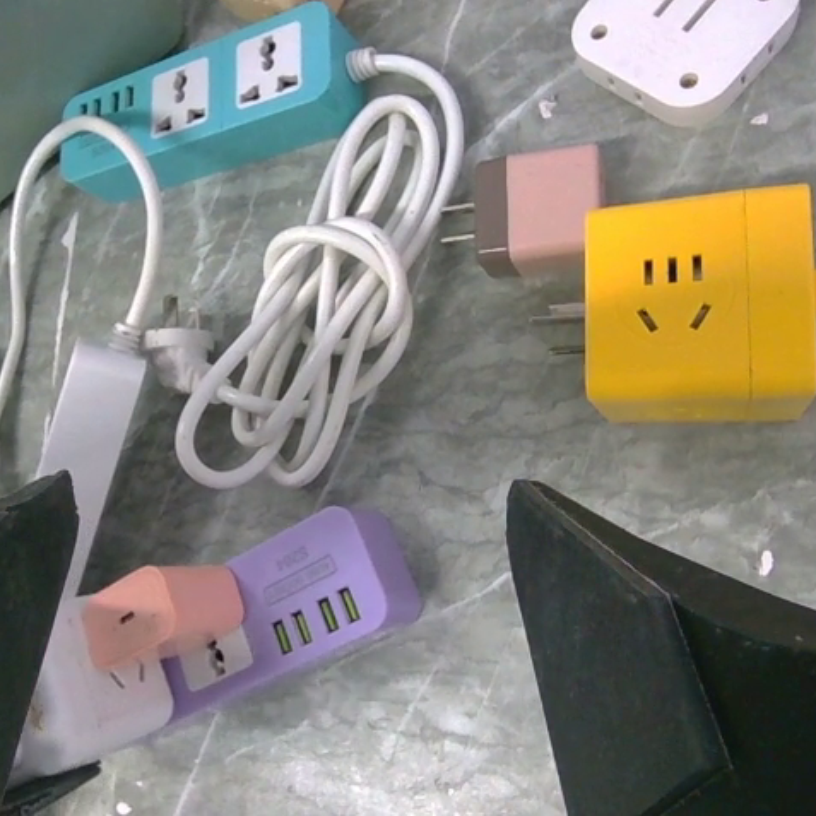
- In image pixels, stepping by dx = x of the purple socket strip at (325, 584) minus x of the white power strip at (673, 50) moves you which way, left or right?
- left
- In a swap of the white power strip at (673, 50) and the purple socket strip at (325, 584), is the white power strip at (673, 50)'s trip across the image toward the right or left?
- left
- Taking the top-left corner as the origin, which would have the maximum y pixel coordinate, the purple socket strip at (325, 584) or the white power strip at (673, 50)?
- the purple socket strip
